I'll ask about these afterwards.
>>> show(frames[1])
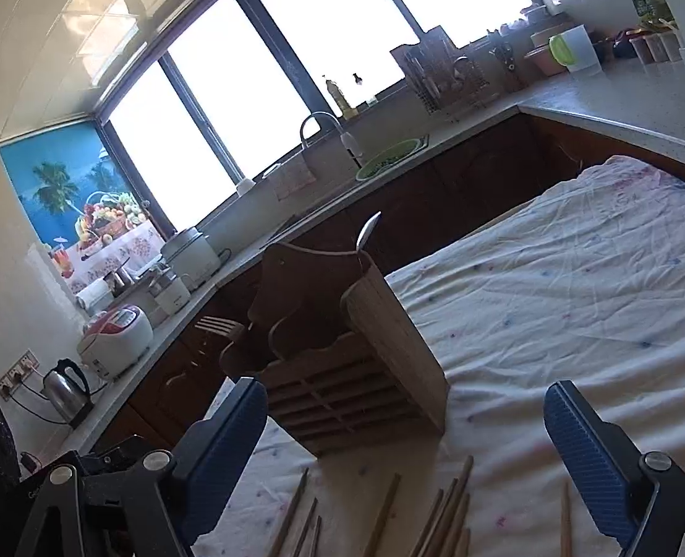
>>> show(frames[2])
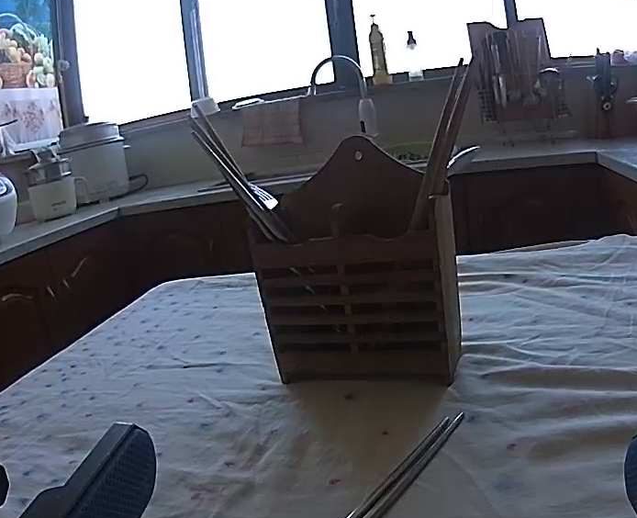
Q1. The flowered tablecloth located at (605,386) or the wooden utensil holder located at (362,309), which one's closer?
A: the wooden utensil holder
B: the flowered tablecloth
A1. B

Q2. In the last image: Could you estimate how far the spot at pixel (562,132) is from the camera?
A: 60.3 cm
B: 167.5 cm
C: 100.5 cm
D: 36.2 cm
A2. B

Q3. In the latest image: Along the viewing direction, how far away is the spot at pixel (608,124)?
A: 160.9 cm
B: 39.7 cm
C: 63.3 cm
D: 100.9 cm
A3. A

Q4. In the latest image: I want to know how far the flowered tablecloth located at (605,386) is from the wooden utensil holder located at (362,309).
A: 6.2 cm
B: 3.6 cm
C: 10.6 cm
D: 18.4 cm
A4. D

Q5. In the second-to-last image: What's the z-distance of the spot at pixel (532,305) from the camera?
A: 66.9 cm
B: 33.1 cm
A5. B

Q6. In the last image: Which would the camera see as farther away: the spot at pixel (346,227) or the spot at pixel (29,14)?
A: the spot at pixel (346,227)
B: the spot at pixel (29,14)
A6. B

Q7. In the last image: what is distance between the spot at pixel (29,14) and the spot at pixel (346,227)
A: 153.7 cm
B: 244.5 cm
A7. B

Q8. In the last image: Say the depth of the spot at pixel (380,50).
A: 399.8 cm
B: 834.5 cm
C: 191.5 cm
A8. C

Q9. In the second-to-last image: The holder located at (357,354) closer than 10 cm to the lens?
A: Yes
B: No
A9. B

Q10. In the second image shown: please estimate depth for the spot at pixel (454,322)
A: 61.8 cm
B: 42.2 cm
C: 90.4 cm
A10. B

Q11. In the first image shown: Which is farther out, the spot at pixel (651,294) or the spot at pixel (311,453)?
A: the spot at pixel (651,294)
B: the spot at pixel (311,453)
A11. B

